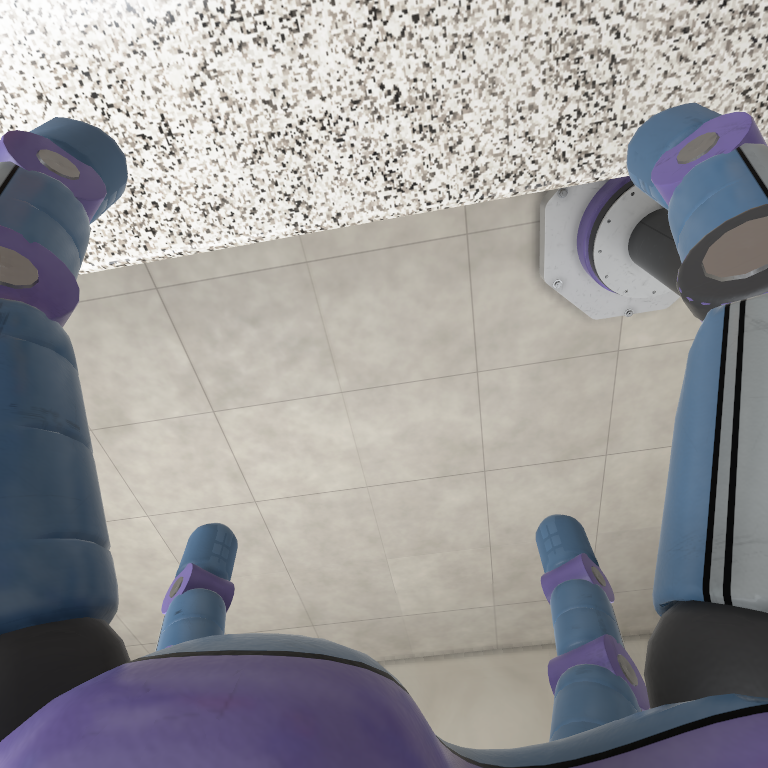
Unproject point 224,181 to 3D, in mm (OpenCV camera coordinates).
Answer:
(-127, -161, 374)

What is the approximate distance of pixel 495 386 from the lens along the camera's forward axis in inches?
61.81

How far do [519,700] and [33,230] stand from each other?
9.128 feet

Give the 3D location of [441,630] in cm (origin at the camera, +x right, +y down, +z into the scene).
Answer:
(29.1, 124.6, 238.2)

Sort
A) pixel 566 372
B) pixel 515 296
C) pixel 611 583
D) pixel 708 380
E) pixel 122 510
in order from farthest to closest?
pixel 611 583 → pixel 122 510 → pixel 566 372 → pixel 515 296 → pixel 708 380

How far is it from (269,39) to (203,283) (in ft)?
3.698

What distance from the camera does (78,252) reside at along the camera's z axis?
9.4cm

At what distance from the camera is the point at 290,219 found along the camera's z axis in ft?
1.282

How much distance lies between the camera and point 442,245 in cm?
130.8

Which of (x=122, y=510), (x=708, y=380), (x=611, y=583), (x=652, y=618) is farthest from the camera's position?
(x=652, y=618)

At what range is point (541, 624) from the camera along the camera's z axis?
236.4cm

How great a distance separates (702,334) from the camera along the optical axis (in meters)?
0.071

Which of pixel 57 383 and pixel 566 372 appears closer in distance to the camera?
pixel 57 383

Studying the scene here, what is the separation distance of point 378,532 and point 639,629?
5.024 feet

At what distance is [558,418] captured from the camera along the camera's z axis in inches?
64.86

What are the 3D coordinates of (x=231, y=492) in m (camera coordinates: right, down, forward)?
(-0.591, 0.420, 1.826)

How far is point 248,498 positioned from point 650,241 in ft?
5.176

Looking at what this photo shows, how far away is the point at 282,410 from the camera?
1.613 m

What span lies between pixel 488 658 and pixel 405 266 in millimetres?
2144

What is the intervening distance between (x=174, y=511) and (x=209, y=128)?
5.976 feet

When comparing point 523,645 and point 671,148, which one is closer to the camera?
point 671,148

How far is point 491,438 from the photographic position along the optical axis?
5.556 feet

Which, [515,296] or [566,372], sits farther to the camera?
[566,372]
